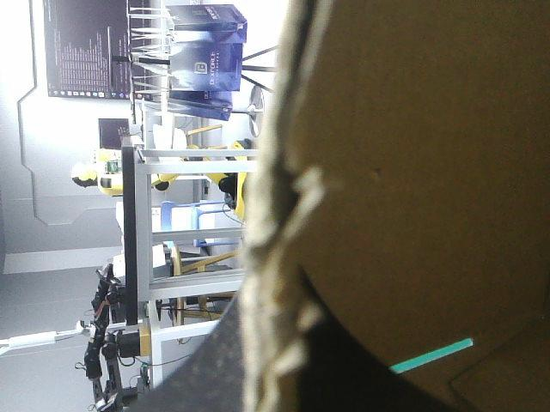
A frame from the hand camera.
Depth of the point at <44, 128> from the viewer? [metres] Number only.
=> 4.66
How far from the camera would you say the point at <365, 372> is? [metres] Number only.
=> 0.07
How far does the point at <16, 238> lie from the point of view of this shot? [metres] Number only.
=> 4.87
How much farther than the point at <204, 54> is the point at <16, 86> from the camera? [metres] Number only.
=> 2.34
